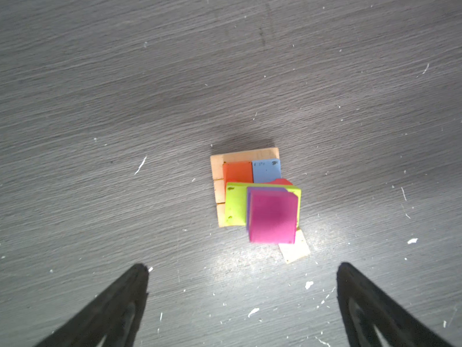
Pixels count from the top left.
Keeping the gripper fixed, to line up with it the magenta cube @ (272, 220) would have to be pushed in this view to the left.
Best lateral move for the gripper to line up with the blue block @ (266, 168): right.
the depth move for the blue block @ (266, 168) to reach the magenta cube @ (272, 220), relative to the camera, is closer
toward the magenta cube @ (272, 220), the camera-relative depth direction for the orange block @ (237, 172): closer
Toward the lime-green block @ (235, 196), the magenta cube @ (272, 220) needs a camera-frame move of 24 mm left, 11 mm up and 28 mm forward.
